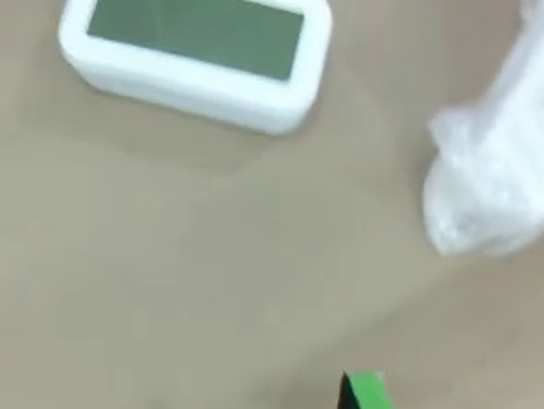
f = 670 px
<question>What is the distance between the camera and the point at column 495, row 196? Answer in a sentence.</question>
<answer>The z-distance from the camera to the point at column 495, row 196 is 11.7 inches.</answer>
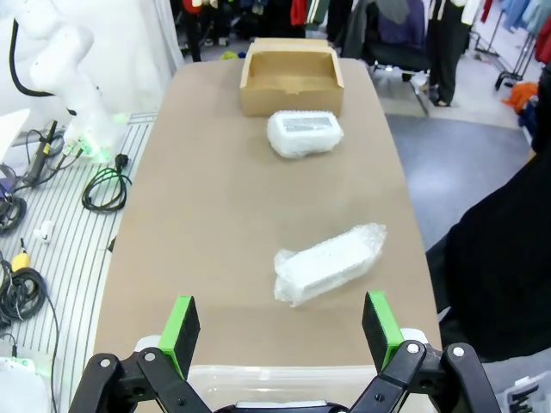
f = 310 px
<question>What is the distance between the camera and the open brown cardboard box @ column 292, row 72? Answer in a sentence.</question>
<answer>The z-distance from the camera to the open brown cardboard box @ column 292, row 72 is 33.0 inches.</answer>
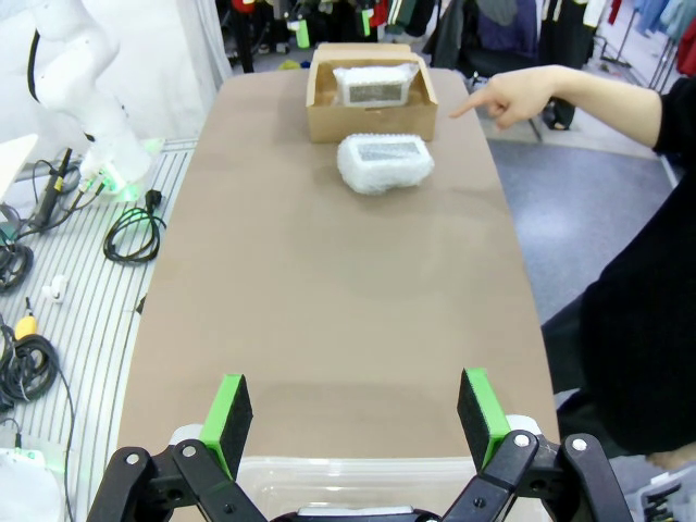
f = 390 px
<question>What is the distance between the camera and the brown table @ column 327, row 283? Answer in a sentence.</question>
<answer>The z-distance from the camera to the brown table @ column 327, row 283 is 22.7 inches.</answer>
